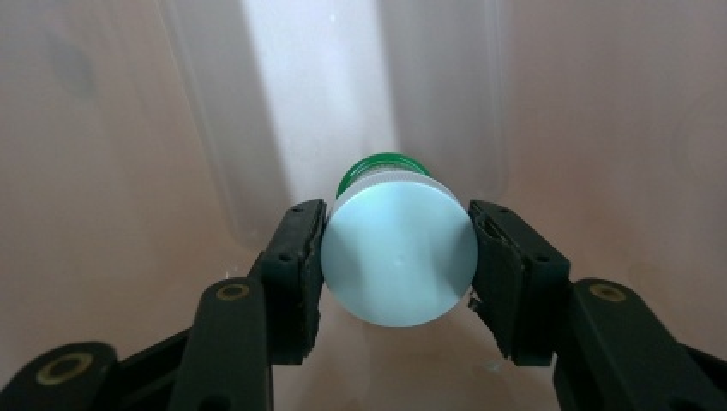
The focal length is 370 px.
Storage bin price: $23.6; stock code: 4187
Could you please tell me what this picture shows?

A black two-fingered gripper is holding a round container with a white lid and a green rim, above a pale, smooth surface.

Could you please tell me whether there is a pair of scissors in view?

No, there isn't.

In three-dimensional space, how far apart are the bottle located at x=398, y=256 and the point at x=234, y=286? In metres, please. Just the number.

0.037

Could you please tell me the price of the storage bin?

The storage bin's price is $23.6.

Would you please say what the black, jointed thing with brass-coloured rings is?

A robotic gripper.

